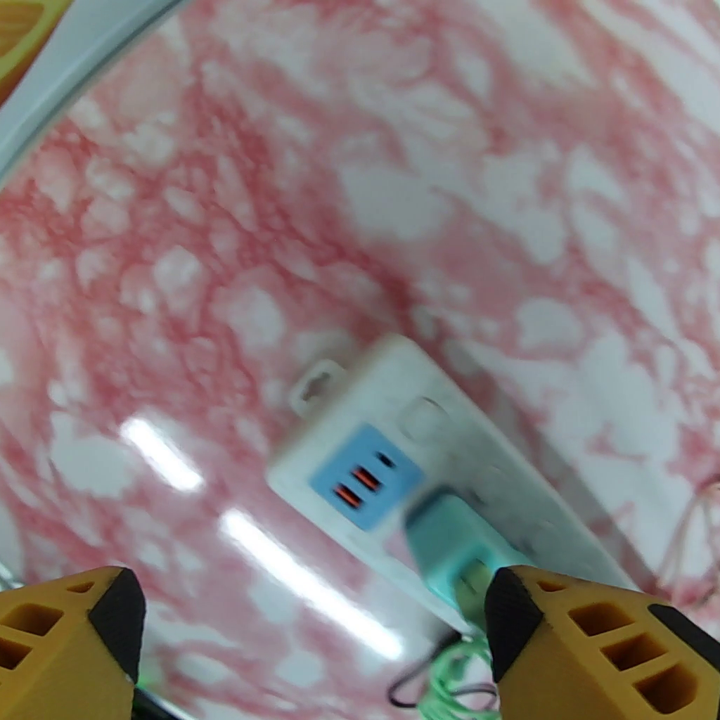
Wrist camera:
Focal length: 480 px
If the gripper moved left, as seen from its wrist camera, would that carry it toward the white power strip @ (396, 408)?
no
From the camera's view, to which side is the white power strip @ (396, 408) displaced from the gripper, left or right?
right
